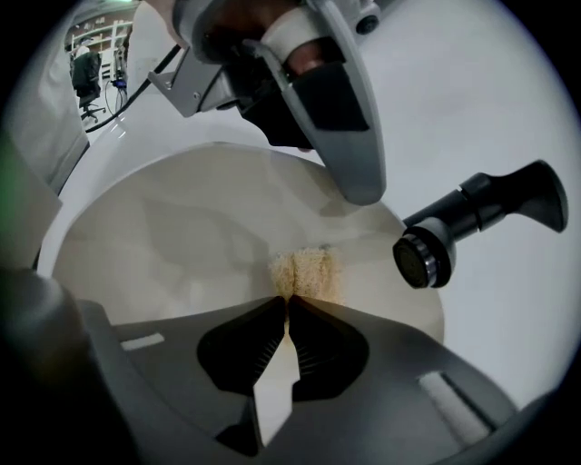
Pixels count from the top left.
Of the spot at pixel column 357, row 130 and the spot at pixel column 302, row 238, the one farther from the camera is the spot at pixel column 302, row 238.
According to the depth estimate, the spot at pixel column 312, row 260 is 118 mm from the camera.
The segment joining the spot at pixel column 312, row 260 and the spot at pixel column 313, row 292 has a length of 30 mm.
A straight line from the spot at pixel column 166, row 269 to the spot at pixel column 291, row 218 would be 132 mm long.
